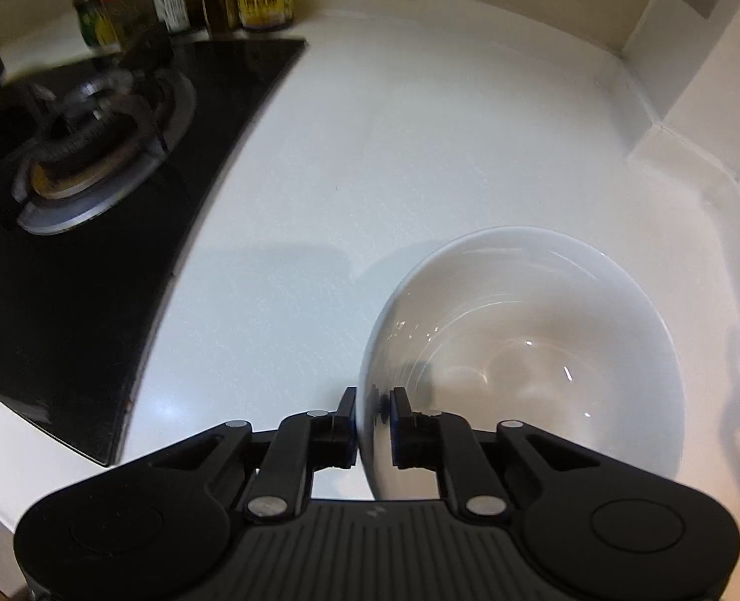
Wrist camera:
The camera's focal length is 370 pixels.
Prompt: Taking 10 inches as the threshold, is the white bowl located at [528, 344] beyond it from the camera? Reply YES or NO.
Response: NO

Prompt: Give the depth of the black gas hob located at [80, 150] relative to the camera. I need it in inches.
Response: around 8.1 inches

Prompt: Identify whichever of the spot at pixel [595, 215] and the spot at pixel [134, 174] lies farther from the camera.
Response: the spot at pixel [595, 215]

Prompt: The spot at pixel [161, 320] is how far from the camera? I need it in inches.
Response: around 7.8 inches

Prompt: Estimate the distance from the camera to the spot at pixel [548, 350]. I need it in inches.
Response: around 7.3 inches

